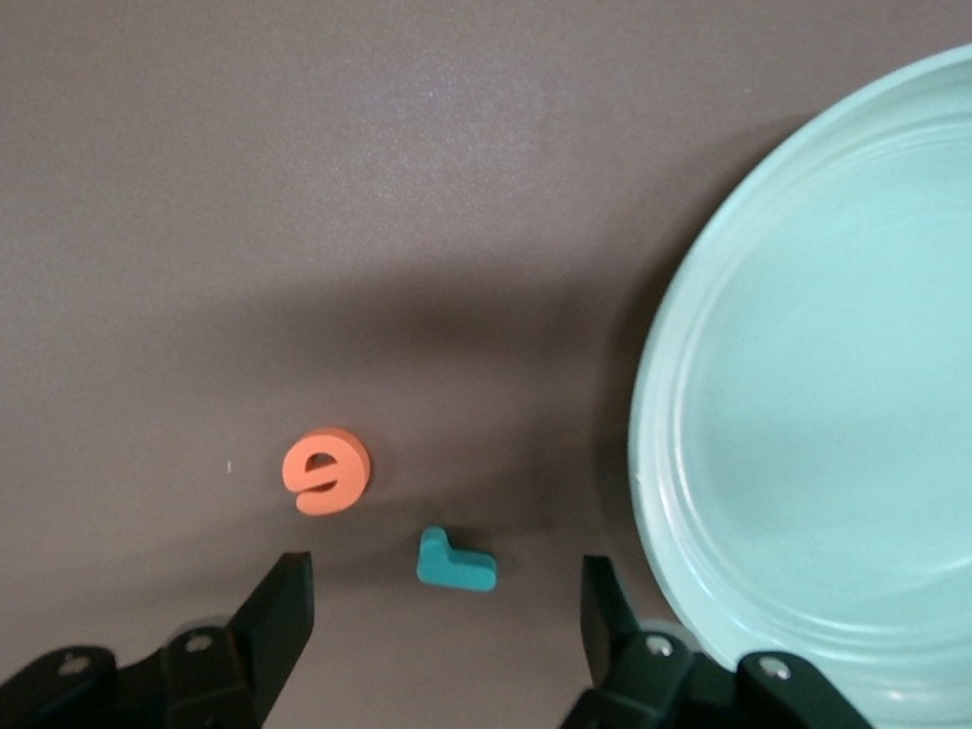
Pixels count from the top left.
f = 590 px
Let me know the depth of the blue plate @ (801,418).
18.3 cm.
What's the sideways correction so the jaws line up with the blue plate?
Right: 10.8 cm.
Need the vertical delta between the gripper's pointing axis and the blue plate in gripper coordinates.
Up: 4.1 cm.
